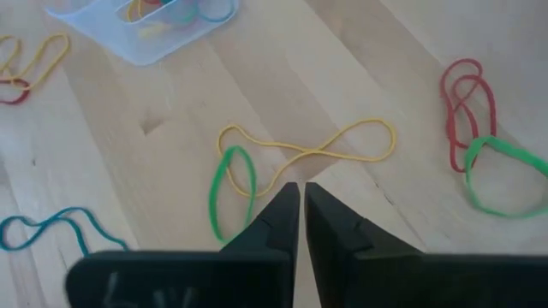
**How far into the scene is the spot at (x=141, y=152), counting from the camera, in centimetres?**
24.4 cm.

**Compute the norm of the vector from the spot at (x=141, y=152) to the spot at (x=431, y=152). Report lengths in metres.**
0.234 m.

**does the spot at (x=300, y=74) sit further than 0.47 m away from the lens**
No.

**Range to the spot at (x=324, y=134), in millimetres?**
217 mm.

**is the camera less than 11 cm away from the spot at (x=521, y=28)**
No.

